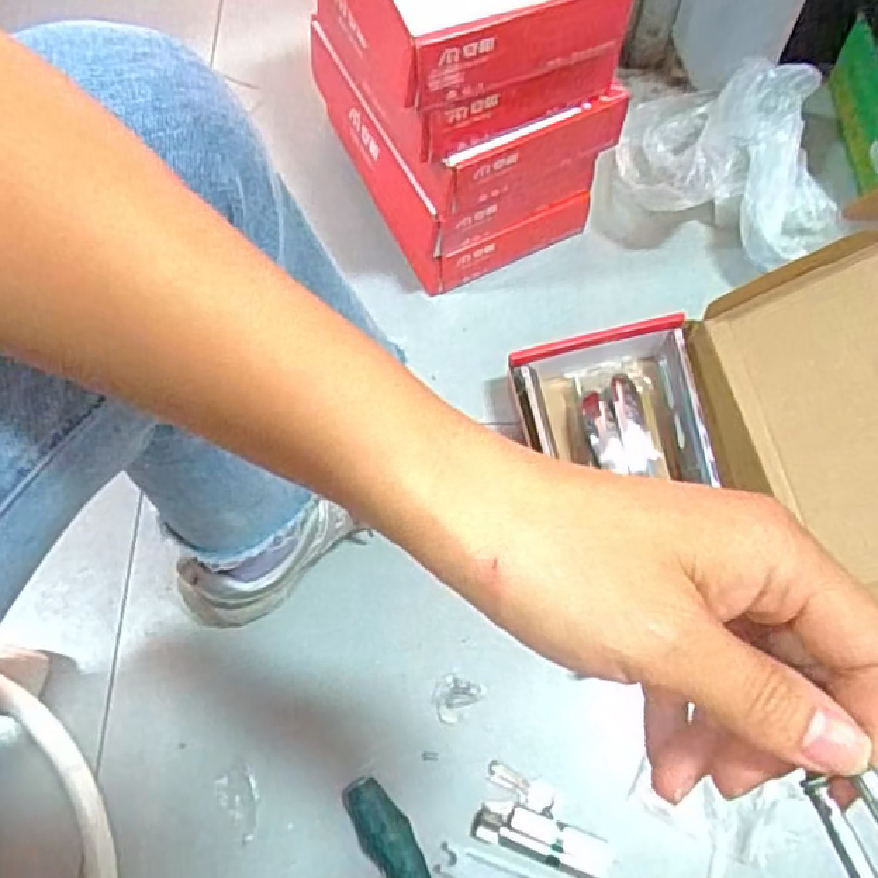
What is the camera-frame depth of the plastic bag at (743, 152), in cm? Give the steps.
Opposite edges: (624, 193), (827, 193)
Actual size across the view: about 18.1 cm
Size in pixels = 827 - 624 = 203 px
Focal length: about 810 px
Distance from the camera = focal length * actual size / size in pixels = 810 * 18.1 / 203 = 72.2 cm
